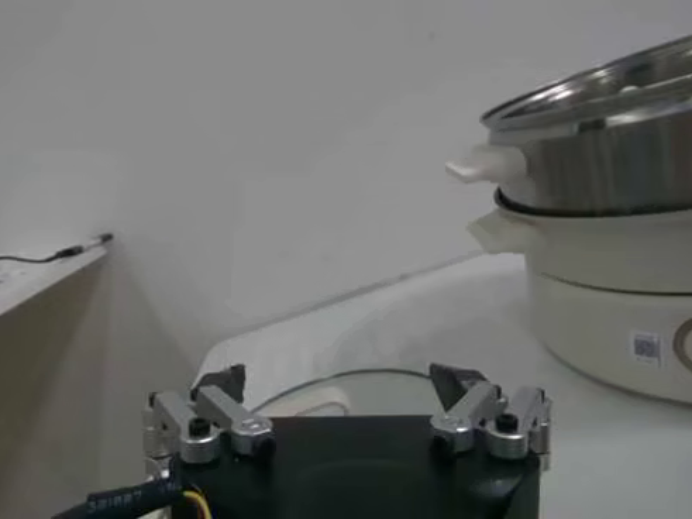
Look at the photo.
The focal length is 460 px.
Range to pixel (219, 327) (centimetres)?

around 74.0cm

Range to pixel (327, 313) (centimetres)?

around 69.8cm

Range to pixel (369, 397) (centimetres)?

around 46.0cm

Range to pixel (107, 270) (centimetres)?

around 70.2cm

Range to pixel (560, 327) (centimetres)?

around 39.0cm

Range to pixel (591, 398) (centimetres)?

around 37.0cm

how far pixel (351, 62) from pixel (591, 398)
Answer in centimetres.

around 50.1cm

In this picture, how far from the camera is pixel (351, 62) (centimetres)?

around 64.2cm

